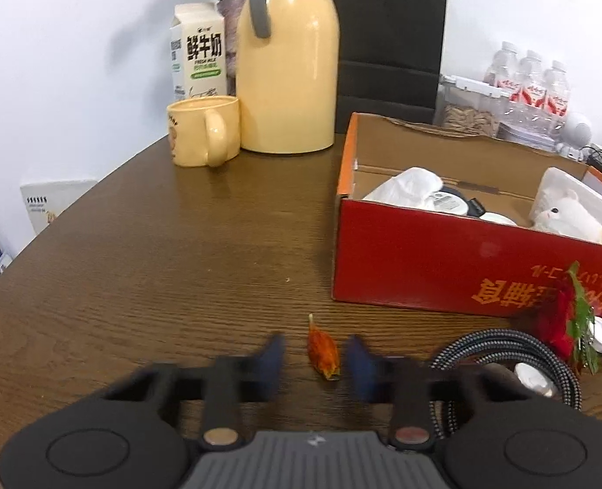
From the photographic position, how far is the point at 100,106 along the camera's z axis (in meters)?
0.655

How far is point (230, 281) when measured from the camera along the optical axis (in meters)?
0.214

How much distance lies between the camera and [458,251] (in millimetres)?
157

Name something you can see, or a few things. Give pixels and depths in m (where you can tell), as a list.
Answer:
- yellow thermos (286,60): 0.351 m
- braided cable coil (508,362)
- small orange dried petal (323,354): 0.153 m
- box (451,270): 0.166 m

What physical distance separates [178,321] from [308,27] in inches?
13.93

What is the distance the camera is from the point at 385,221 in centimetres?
15.7

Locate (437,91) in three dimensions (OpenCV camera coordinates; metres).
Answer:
(0.220, -0.254, 0.461)

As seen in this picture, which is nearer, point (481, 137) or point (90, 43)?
point (481, 137)

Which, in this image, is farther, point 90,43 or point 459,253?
point 90,43

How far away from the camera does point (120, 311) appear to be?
7.43 inches

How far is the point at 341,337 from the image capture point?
176mm

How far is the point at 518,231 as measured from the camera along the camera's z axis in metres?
0.142

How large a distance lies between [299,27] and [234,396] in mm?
394

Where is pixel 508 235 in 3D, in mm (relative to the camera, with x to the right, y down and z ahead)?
(107, -6, 144)

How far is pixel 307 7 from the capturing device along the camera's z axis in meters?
0.321

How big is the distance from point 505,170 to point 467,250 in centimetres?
25.6

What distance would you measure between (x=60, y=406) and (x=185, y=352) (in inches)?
3.33

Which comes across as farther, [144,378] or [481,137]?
[481,137]
